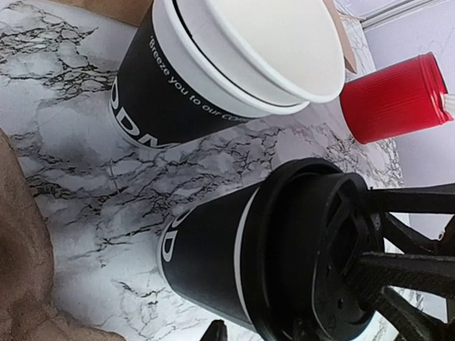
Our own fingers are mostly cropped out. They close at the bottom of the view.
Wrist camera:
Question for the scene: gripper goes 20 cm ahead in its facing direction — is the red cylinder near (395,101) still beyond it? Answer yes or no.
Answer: yes
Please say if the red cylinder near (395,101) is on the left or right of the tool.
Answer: I'm going with right.
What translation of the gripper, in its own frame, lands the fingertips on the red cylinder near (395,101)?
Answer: Move the gripper 19.0 cm to the right, 4.3 cm up and 30.4 cm forward.
